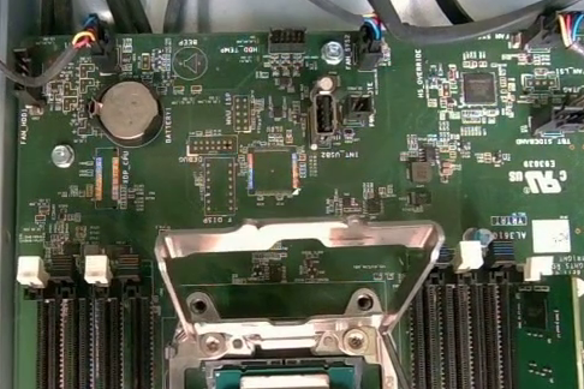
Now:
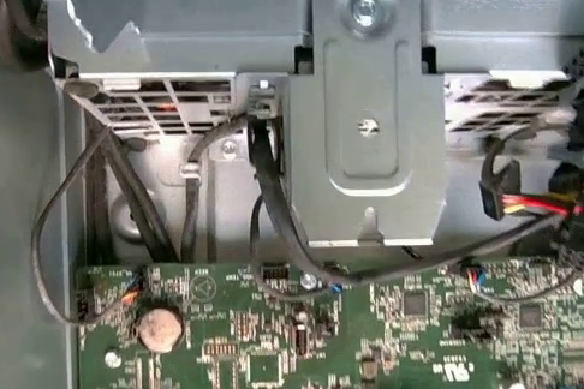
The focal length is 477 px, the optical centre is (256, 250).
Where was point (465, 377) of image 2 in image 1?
[555, 189]
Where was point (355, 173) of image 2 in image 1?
out of view
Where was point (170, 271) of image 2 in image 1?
[145, 43]
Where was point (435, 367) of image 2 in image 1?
[512, 175]
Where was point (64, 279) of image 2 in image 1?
[0, 36]
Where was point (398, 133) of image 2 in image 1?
out of view
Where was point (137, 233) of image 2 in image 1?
[107, 13]
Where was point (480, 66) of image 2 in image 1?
out of view
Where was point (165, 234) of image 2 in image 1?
[142, 12]
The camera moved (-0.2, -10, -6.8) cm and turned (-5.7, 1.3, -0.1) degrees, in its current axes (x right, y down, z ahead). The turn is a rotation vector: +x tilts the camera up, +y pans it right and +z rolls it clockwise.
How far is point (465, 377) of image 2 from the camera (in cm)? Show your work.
Match in image 1: (555, 189)
Lens distortion: small
With the camera's turn undone = (555, 189) rotated by (5.7, -1.3, 0.1) degrees = (545, 142)
Disparity in y = 142 - 377 = -235 px
Pixels from centre = 142 - 250 = -108 px
Depth = (focal length × move down - pixels from centre × move ahead) / disparity = (477 × (-10) - (-108) × (-6.8)) / (-235) = (-4770 - 734.4) / (-235) = -5504.4 / (-235) = 23.4 cm
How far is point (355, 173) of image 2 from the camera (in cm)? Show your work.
Match in image 1: out of view, so can't triangulate
Estimated depth ≈ 14.6 cm
